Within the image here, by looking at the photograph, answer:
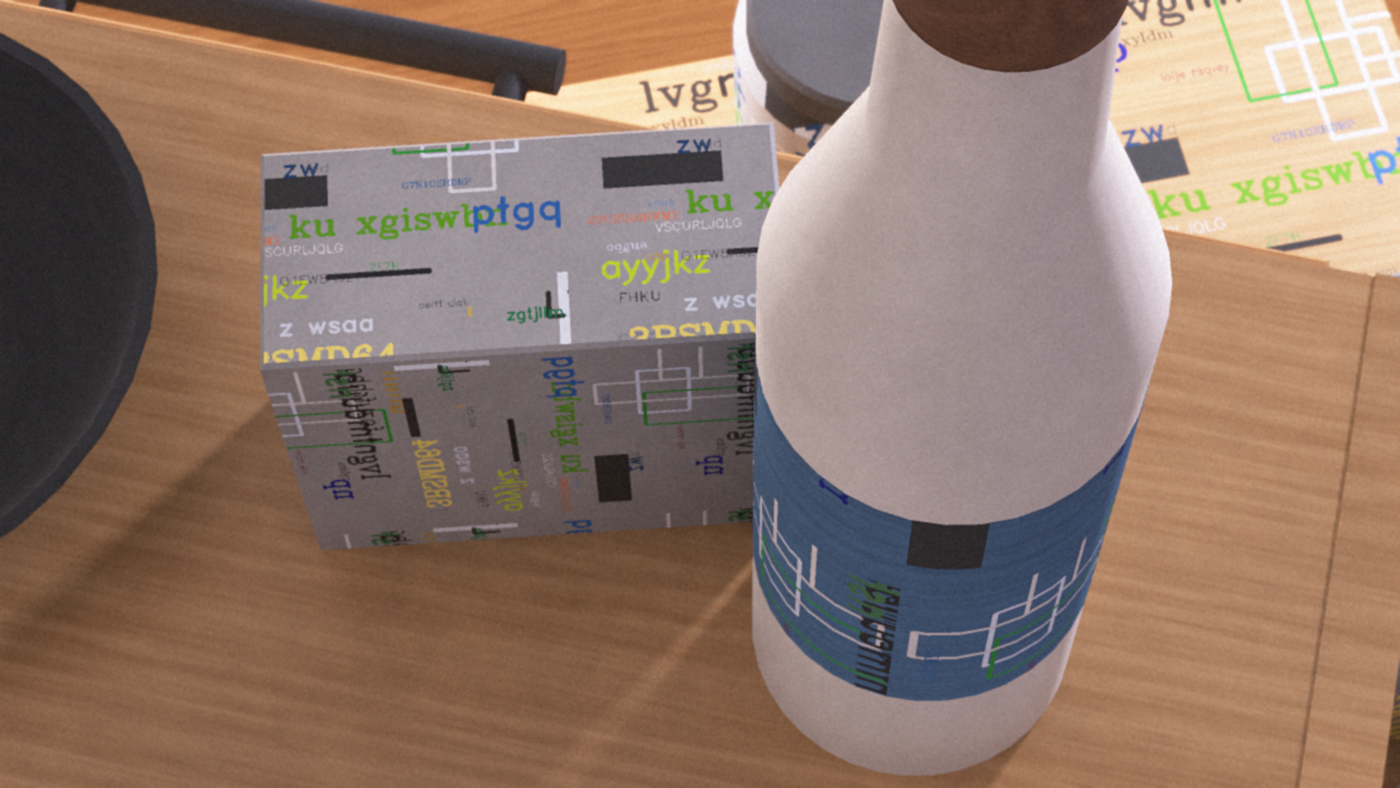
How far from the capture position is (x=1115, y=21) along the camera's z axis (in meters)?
0.335

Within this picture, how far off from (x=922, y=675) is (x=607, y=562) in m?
0.088

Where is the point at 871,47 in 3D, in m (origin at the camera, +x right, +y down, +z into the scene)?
(0.053, -0.107, 0.868)

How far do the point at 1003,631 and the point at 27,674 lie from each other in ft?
0.623

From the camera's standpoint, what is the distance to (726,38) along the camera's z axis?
2.121 metres

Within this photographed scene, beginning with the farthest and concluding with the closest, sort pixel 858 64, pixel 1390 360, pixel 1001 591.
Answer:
pixel 858 64 → pixel 1390 360 → pixel 1001 591

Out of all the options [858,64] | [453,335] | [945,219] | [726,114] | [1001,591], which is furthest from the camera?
[726,114]

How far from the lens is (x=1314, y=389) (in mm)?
553

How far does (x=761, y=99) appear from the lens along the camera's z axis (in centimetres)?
88.3

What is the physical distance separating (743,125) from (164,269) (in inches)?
5.54

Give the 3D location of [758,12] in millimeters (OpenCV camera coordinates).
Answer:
(18, -118, 874)

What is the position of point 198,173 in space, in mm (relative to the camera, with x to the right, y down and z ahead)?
(-103, -45, 577)

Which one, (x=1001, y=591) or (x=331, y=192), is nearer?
(x=1001, y=591)

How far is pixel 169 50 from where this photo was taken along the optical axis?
23.26 inches

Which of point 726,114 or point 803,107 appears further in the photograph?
point 726,114

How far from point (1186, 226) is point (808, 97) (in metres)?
0.196

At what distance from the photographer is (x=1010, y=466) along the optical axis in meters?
0.398

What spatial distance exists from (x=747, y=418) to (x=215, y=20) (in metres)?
0.216

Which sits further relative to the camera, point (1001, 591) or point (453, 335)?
point (453, 335)

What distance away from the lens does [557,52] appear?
64.6 cm

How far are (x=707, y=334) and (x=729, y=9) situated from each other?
1684 mm

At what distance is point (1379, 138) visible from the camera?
1.013 meters

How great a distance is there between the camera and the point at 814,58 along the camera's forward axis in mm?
867
